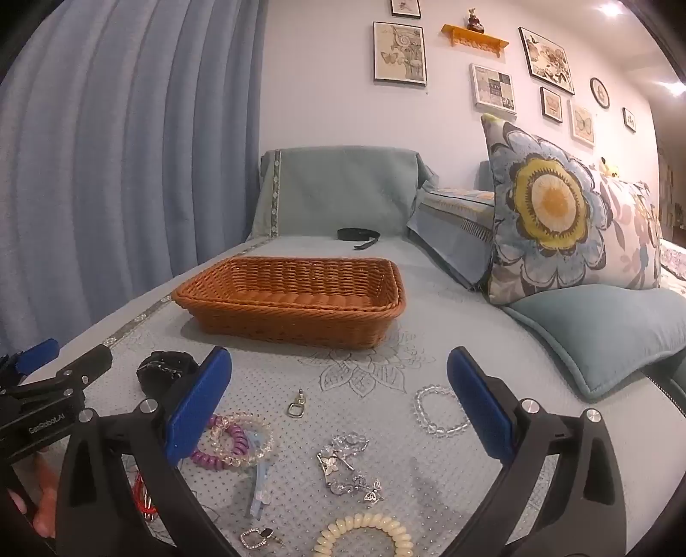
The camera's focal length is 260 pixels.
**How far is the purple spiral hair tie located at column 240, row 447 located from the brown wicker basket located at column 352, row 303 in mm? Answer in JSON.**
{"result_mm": 263}

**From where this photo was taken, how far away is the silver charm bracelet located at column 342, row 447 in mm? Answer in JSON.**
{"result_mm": 168}

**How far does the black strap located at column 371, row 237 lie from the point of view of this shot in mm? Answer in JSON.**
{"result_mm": 1109}

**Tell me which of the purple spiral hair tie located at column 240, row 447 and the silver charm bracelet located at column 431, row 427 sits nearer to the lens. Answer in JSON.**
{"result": "purple spiral hair tie"}

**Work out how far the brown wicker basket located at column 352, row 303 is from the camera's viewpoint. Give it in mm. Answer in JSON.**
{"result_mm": 386}

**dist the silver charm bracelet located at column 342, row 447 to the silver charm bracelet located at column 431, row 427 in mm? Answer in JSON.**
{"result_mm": 74}

